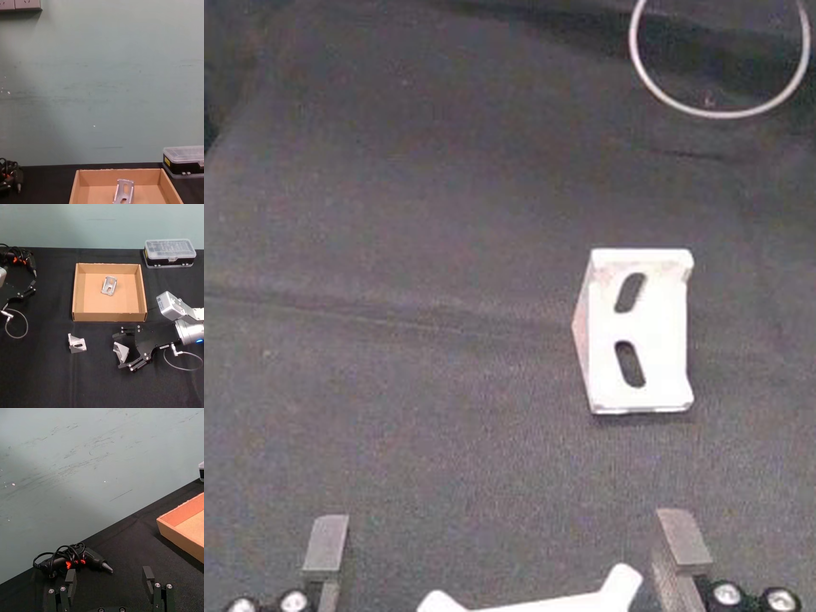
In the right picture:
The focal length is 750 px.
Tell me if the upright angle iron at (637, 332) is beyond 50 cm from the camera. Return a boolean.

False

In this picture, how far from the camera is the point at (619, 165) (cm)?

36.3 cm

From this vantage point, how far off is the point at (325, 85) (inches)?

14.8 in

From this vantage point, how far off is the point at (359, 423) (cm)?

24.7 cm

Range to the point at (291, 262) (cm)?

29.1 cm

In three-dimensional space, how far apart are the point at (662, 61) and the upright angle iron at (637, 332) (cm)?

22.0 cm

